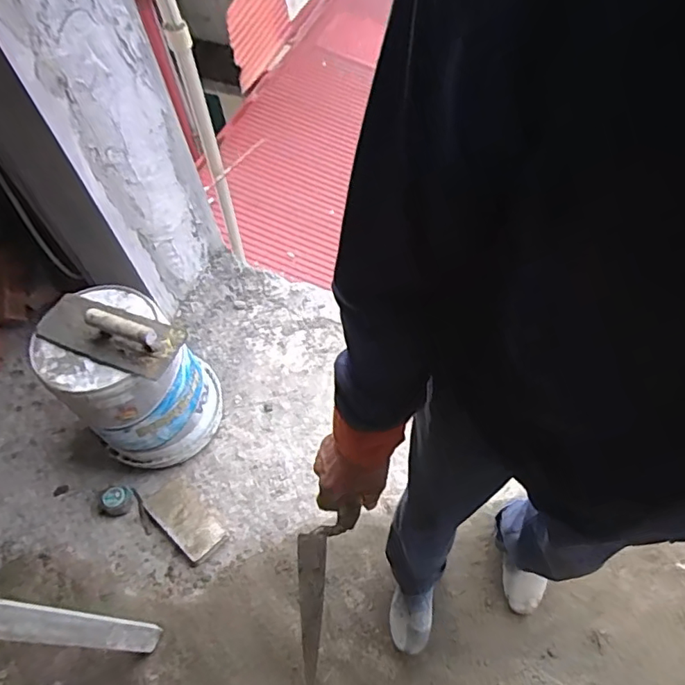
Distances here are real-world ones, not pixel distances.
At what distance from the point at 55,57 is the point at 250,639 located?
1186mm

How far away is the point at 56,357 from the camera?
1.113 metres

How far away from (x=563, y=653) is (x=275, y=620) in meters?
0.627

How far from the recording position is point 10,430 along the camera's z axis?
1.439 m

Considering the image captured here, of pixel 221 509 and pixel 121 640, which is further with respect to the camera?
pixel 221 509

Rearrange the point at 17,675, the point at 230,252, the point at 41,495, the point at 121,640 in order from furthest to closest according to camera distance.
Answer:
the point at 230,252
the point at 41,495
the point at 17,675
the point at 121,640

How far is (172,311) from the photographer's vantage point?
157.2 centimetres

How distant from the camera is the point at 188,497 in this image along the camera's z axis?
1276mm

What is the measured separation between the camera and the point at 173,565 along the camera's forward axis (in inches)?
47.18

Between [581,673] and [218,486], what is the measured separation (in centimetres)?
91.9

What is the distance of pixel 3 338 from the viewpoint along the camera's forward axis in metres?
1.596

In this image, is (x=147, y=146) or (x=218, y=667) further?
(x=147, y=146)

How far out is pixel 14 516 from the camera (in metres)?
1.306

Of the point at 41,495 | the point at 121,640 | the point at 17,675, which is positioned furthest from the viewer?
the point at 41,495

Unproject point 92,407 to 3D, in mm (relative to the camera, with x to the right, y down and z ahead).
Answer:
(-493, 137, 1091)

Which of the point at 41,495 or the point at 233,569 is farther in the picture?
the point at 41,495

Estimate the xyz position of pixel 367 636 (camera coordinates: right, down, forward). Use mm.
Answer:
(54, 641, 1079)

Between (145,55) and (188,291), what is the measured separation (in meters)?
0.585

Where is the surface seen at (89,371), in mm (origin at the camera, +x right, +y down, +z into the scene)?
(-493, 65, 1091)

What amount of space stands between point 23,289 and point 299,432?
0.913 m

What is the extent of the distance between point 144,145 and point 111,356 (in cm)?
52.2

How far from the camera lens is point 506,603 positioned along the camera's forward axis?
1.078 m

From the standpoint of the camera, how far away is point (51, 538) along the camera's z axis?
126.0cm
